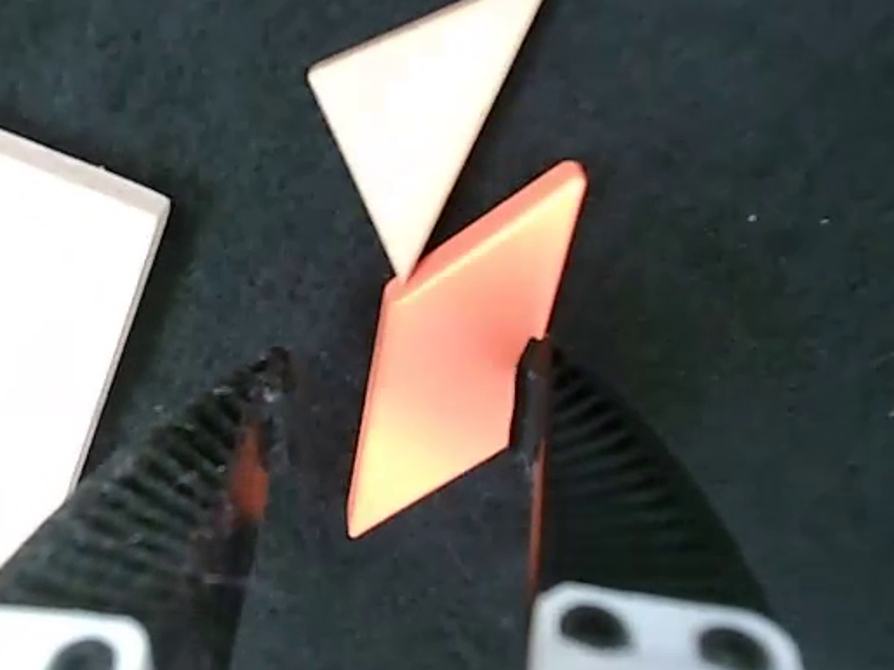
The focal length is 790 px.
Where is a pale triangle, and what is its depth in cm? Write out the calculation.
Location: (423, 112)
Edges: (338, 54), (482, 124)
Span in pixels = sqrt((482 - 338)**2 + (124 - 54)**2) = 160 px
Physical span ~ 2.4 cm
Distance = focal length * physical span / span in pixels = 790 * 2.4 / 160 = 11.8 cm
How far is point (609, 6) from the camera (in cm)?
11.7
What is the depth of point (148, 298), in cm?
13.5
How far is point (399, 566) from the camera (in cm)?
15.9
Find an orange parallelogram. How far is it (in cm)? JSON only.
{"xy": [467, 347], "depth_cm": 13.2}
